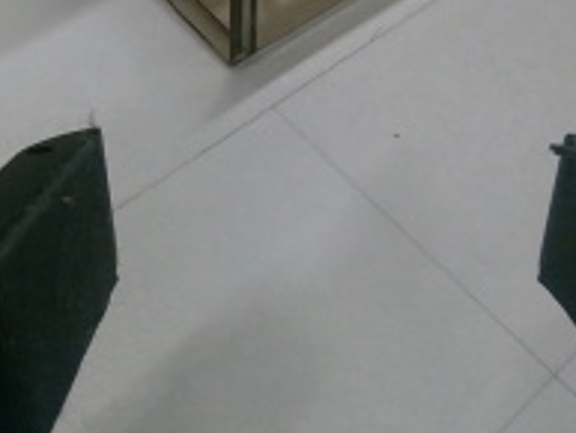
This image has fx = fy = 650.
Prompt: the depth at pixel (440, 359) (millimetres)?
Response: ~136 millimetres

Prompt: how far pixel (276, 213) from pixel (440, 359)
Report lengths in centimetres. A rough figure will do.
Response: ~5 centimetres

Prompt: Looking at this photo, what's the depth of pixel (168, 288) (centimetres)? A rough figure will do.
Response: ~14 centimetres

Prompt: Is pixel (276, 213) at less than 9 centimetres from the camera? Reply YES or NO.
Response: NO

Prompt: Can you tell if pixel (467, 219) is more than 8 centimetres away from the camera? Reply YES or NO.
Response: YES

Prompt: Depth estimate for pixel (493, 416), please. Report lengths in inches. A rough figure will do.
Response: ~5 inches

